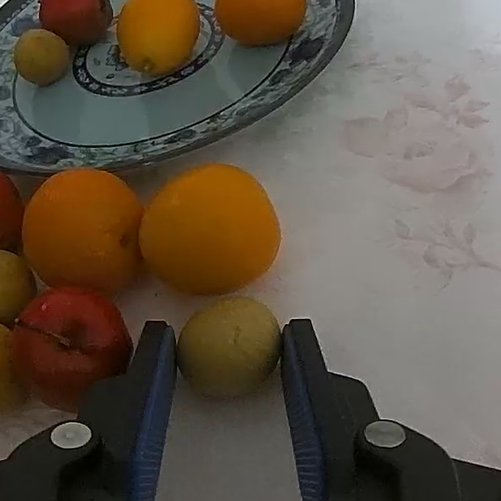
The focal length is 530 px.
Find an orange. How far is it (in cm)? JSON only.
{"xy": [208, 230], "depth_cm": 12.5}
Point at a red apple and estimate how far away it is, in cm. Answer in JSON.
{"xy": [71, 338], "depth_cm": 11.2}
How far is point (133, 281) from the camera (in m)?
0.145
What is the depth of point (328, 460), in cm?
7.2
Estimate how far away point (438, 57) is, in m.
0.186
